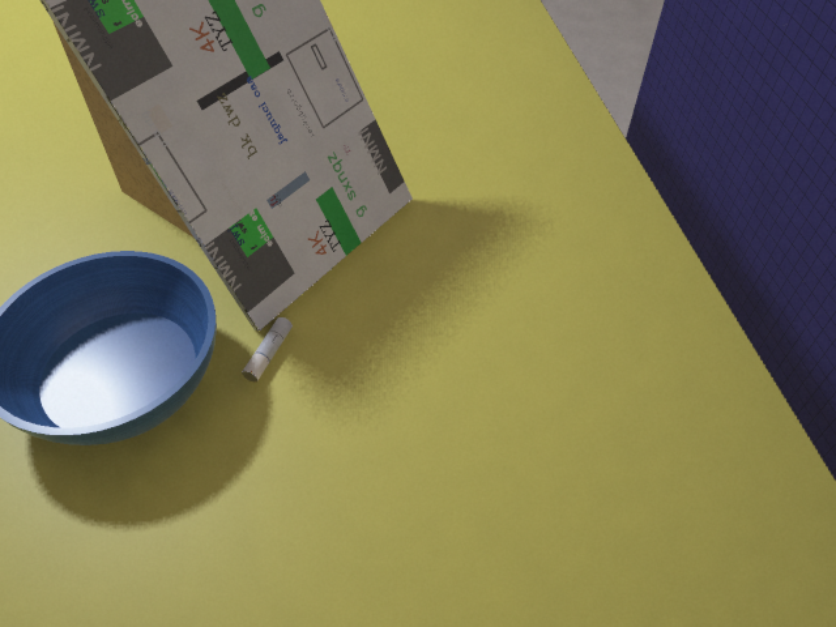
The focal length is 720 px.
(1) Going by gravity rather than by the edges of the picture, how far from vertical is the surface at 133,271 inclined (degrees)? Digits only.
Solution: 17
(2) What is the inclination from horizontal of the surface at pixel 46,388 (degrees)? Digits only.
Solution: 2
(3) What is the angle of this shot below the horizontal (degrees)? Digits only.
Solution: 51
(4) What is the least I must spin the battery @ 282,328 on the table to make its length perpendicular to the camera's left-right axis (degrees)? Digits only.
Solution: 21
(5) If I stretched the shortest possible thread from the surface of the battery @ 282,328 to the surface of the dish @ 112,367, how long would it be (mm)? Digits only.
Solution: 20
